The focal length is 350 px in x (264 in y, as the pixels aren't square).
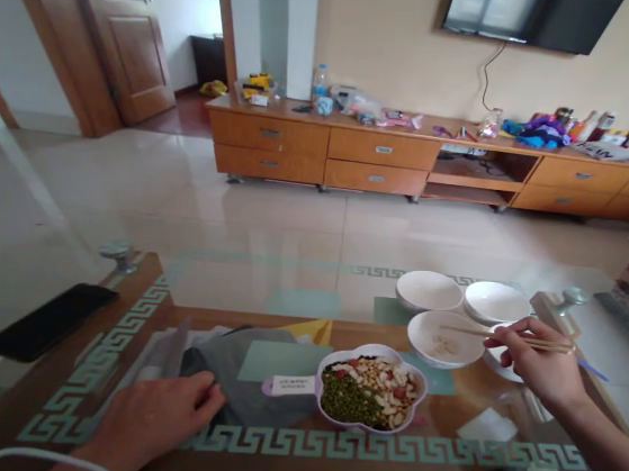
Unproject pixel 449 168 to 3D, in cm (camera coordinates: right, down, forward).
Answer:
(76.0, -50.1, 190.6)

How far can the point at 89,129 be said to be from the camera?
8.203ft

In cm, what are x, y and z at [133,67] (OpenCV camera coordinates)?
(-110.8, -140.0, 254.3)

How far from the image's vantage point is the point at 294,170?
6.004 feet

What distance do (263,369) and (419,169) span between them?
150.4 centimetres

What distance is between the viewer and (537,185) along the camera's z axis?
1.72 metres

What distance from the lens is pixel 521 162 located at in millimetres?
2078

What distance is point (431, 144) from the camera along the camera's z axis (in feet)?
5.34

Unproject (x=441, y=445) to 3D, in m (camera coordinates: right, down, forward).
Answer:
(0.157, 0.347, 0.391)

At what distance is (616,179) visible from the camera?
1.65 meters

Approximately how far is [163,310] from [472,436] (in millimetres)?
842

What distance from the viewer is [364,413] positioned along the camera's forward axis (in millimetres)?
403

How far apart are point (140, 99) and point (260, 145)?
156.3cm

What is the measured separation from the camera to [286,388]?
0.42 metres

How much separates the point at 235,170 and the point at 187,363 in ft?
4.71

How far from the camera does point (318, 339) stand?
86.6 centimetres
